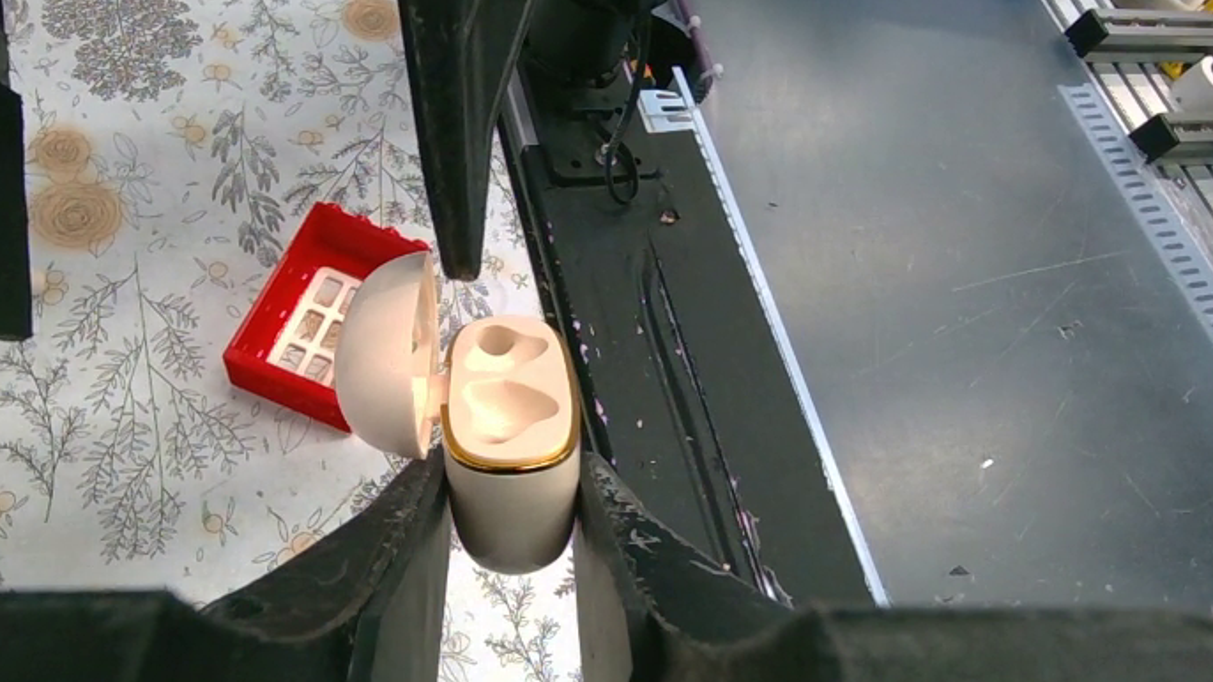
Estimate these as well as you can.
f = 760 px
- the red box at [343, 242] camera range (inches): 16
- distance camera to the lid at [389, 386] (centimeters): 12
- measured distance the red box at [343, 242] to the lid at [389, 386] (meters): 0.30
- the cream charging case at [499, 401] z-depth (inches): 5
